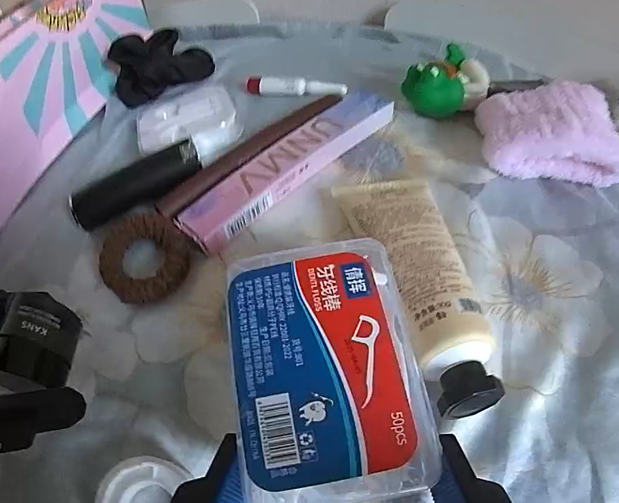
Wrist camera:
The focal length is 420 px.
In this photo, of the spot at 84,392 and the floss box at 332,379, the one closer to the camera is the floss box at 332,379.
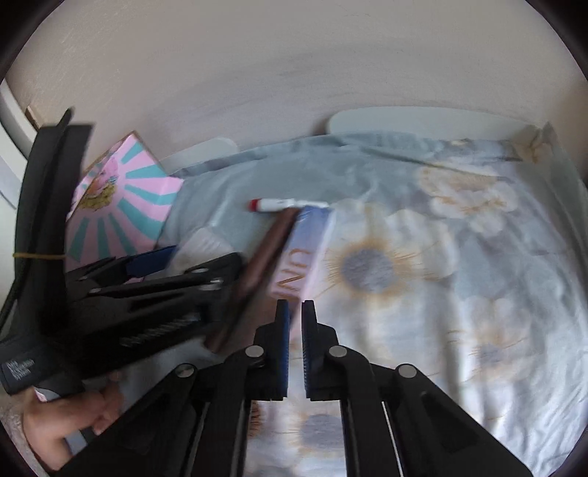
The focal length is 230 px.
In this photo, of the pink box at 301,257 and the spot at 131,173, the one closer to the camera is the pink box at 301,257.
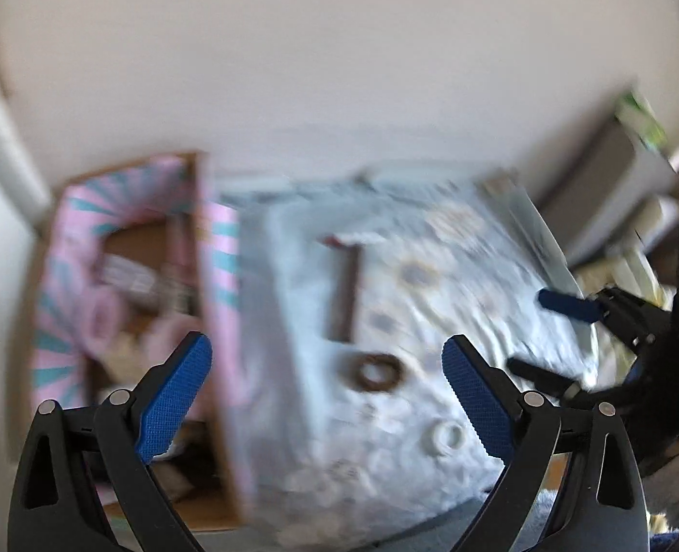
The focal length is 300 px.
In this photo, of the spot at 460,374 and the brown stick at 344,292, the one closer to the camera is the spot at 460,374.
